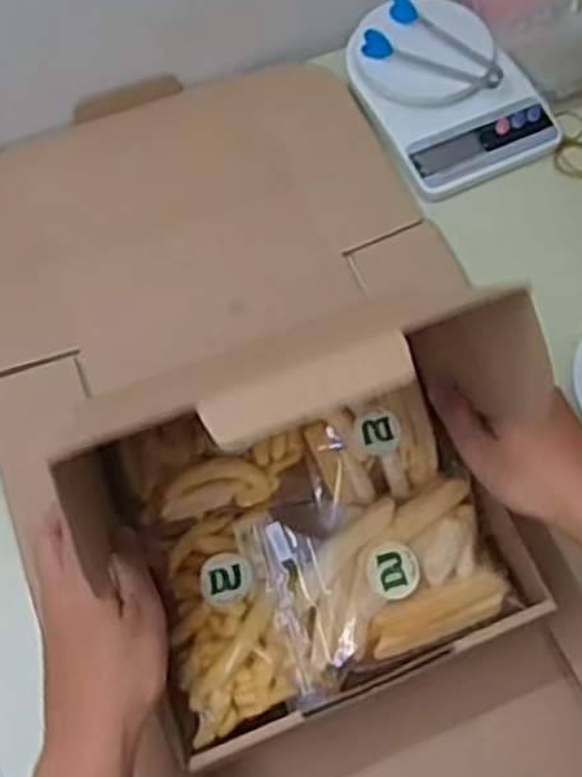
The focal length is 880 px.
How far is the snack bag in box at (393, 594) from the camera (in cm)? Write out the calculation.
Endpoints: (280, 655), (507, 580)
True size ~ 12.8 cm
Size in the image = sqrt((507 - 280)**2 + (655 - 580)**2) = 239 px
Distance from the camera = focal length * true size / size in the image = 880 * 12.8 / 239 = 47.1 cm
